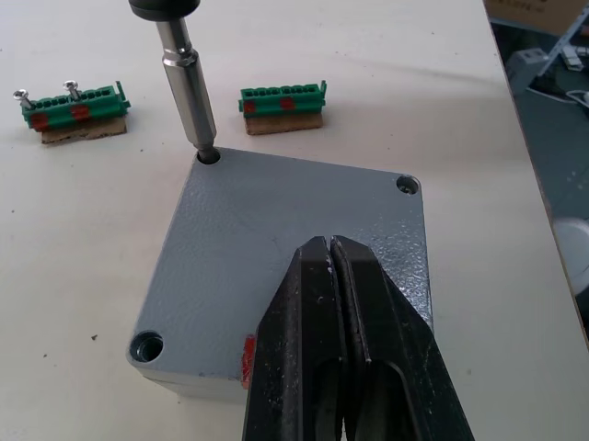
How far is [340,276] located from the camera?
0.269ft

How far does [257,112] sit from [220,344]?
0.450ft

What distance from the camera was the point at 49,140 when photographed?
18.1cm

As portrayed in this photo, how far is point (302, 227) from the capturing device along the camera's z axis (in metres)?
0.11

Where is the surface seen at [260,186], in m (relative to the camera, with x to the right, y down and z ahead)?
(-0.011, -0.010, 0.114)

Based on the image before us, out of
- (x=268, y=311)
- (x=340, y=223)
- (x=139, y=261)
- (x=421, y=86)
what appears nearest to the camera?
(x=268, y=311)

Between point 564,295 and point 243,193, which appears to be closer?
point 243,193

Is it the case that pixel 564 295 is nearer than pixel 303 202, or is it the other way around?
pixel 303 202

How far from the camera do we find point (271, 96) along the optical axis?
192 millimetres

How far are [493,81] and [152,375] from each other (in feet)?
0.90

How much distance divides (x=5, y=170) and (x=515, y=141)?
283 mm

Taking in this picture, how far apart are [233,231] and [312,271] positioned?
0.03 m

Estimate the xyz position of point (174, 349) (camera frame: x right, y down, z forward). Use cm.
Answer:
(-2.9, 3.1, 8.7)

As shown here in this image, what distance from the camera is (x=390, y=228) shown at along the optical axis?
0.363 ft

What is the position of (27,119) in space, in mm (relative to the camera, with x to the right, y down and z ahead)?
(-132, -49, 175)

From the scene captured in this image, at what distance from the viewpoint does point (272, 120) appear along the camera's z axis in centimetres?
20.1

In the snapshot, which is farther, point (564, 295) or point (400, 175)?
point (564, 295)

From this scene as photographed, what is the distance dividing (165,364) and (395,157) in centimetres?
16.1

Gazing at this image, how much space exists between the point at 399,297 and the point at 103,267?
13.0 cm

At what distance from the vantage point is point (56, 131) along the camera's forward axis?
0.602ft

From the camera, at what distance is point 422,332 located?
0.214 feet

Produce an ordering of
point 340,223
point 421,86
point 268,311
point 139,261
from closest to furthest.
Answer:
point 268,311
point 340,223
point 139,261
point 421,86

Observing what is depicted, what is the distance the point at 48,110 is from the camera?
6.91 inches
